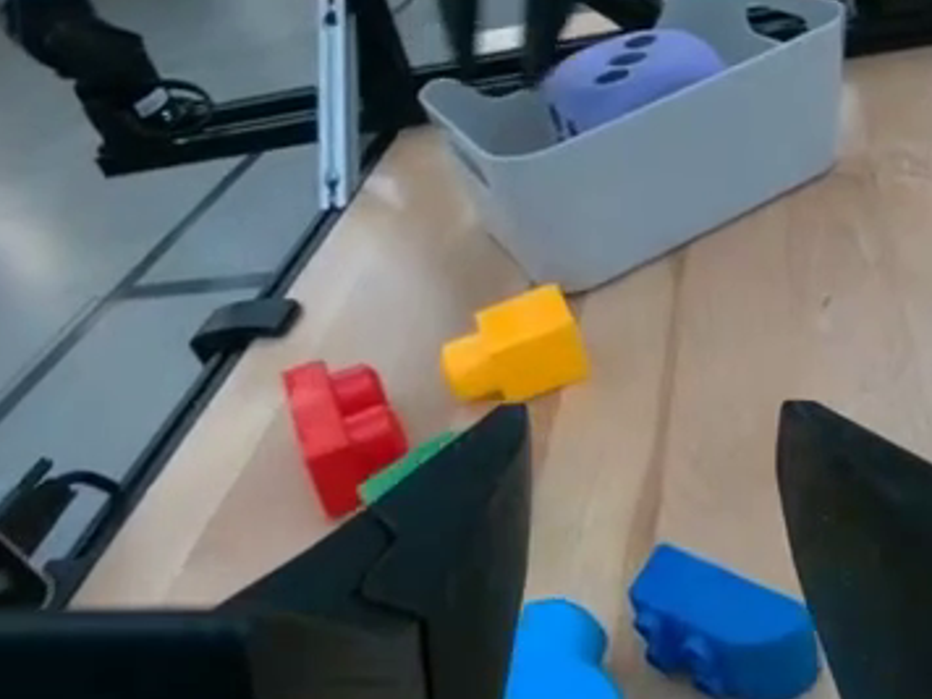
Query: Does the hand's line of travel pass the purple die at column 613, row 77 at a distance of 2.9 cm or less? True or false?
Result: True
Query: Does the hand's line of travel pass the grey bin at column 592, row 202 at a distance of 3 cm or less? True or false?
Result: False
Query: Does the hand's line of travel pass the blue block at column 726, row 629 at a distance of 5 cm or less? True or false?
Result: False
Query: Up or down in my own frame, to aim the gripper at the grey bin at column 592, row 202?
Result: down
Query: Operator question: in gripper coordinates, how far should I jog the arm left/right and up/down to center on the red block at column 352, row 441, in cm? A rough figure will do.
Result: 9 left, 11 down
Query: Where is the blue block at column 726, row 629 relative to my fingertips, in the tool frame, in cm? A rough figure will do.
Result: 3 right, 10 down, 8 forward
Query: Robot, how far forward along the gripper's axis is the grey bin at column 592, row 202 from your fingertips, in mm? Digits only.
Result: 273
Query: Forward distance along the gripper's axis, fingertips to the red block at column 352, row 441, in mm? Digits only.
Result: 185
